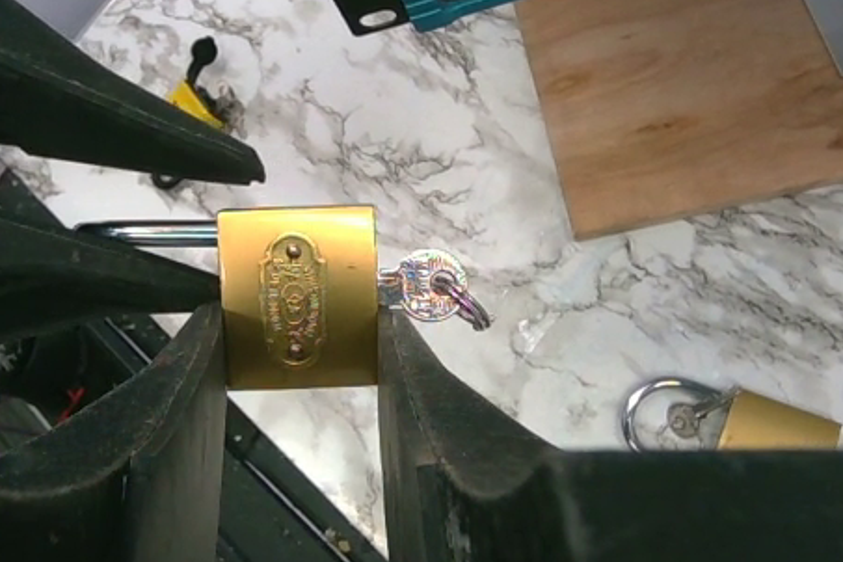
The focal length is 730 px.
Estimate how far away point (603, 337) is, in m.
0.438
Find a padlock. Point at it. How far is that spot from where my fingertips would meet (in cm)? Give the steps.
Where the fingertips would meet: pixel (308, 326), depth ≈ 14.9 cm
Padlock: pixel (298, 263), depth ≈ 14.1 cm
Ahead = object depth - fingertip depth = 14.1 - 14.9 = -0.8 cm
Right of the fingertips ≈ -0.2 cm
Down from the fingertips ≈ -1.3 cm
Distance = sqrt(ahead^2 + right^2 + down^2) = sqrt((-0.8)^2 + (-0.2)^2 + (-1.3)^2) = 1.5 cm
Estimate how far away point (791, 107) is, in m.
0.433
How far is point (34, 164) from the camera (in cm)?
66.4
